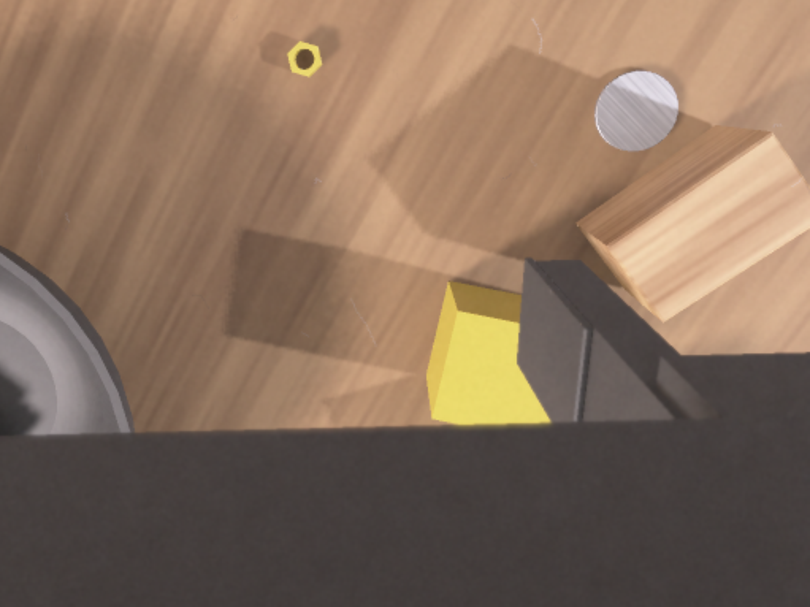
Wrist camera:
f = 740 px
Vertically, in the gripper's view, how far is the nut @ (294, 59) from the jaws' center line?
up 2.9 cm
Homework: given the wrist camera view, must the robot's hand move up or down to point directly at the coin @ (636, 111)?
up
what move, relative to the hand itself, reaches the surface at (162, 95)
left 3.8 cm, up 1.7 cm and forward 14.5 cm
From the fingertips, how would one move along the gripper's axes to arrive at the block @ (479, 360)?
right 6.1 cm, down 5.4 cm and forward 9.1 cm
